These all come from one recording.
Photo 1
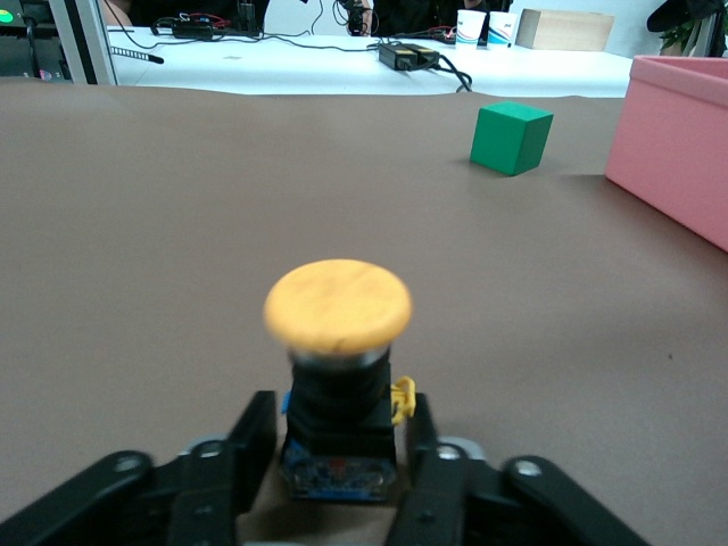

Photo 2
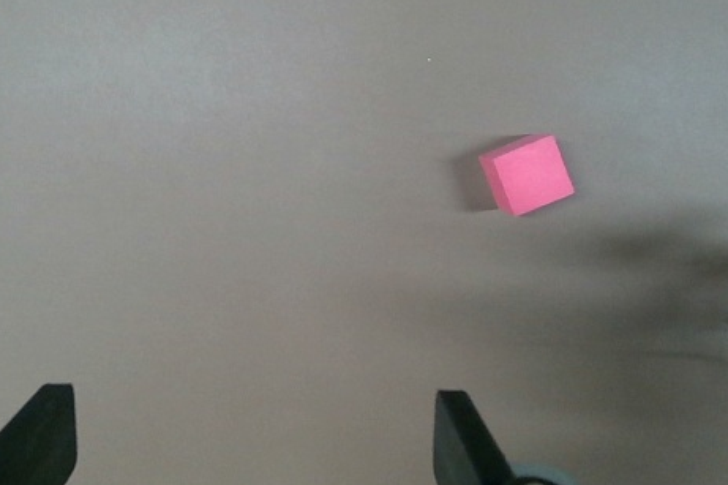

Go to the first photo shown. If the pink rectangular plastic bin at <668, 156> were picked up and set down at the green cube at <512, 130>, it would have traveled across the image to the left.
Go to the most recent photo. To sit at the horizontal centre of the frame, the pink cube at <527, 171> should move left.
